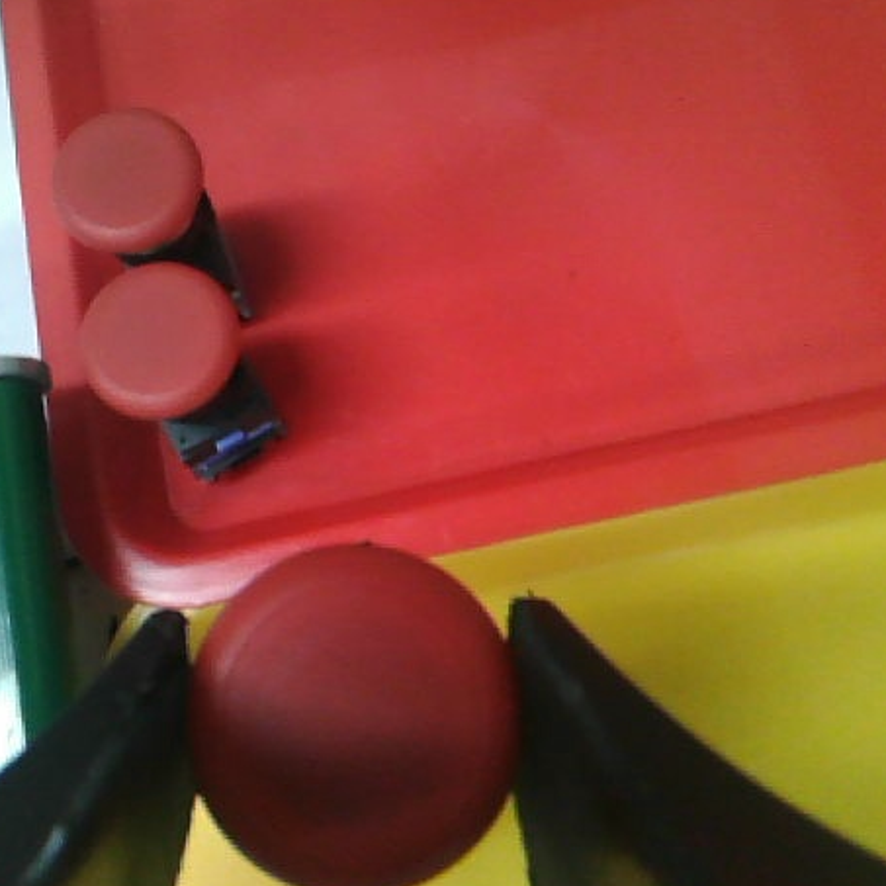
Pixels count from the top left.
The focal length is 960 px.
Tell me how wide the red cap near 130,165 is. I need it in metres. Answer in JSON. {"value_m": 0.038}
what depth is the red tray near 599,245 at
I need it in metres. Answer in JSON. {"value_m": 0.305}
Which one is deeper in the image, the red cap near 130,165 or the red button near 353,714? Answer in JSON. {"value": "red cap"}
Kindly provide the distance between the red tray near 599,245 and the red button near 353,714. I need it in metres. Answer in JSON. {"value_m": 0.238}
